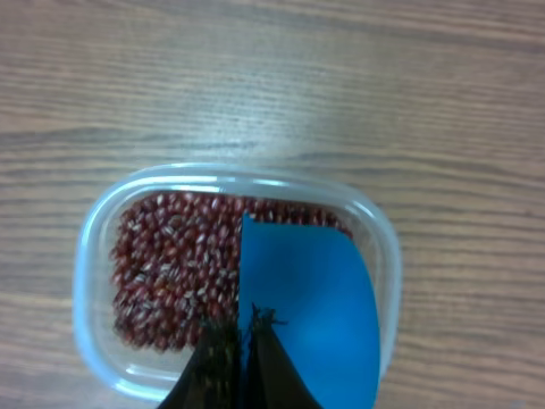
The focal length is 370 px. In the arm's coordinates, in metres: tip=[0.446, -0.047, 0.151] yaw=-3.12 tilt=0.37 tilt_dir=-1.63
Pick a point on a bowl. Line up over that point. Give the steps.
Bowl: pixel (137, 370)
Spot straight below the gripper: (244, 241)
Offset right in the image: about -0.055 m
Offset up in the image: about -0.057 m
Image right, in the arm's axes = (cos(yaw), sin(yaw)) = (cos(-3.12), sin(-3.12)) = (-1.000, -0.022)
Image up, in the arm's axes = (-sin(yaw), cos(yaw)) = (0.022, -1.000)
Move = offset right * image right + offset up * image up = -0.055 * (-1.000, -0.022) + (-0.057) * (0.022, -1.000) = (0.054, 0.058) m
New position = tip + move = (0.446, -0.047) + (0.054, 0.058) = (0.500, 0.011) m
Length of the move = sqrt(0.054^2 + 0.058^2) = 0.079 m
Lined up before moving (within 0.02 m)? 0.079 >= 0.02, so no
